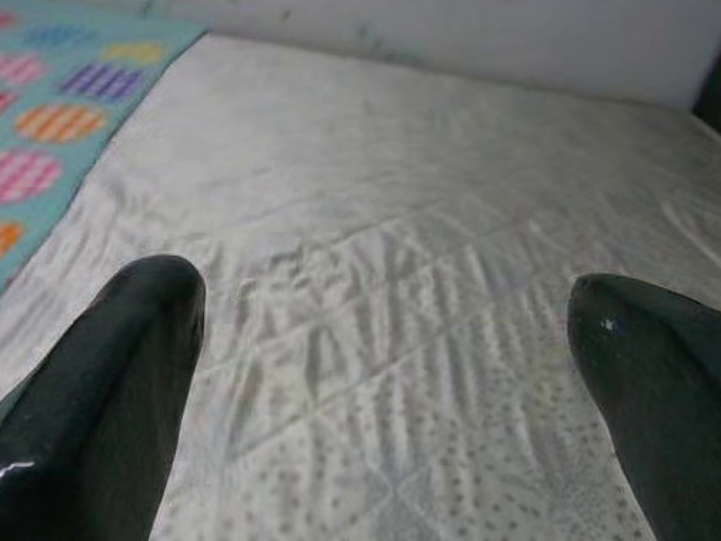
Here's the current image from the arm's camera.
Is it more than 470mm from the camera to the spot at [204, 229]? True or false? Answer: True.
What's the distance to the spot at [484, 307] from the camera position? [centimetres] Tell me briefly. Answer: From the lens, the spot at [484, 307] is about 69cm away.
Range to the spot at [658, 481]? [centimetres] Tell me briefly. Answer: The camera sees the spot at [658, 481] at a depth of 8cm.
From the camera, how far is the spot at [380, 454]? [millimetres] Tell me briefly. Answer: In this image, the depth of the spot at [380, 454] is roughly 501mm.
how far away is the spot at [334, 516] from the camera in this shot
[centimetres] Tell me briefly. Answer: The camera is separated from the spot at [334, 516] by 45cm.
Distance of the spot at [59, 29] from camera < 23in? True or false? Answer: False.
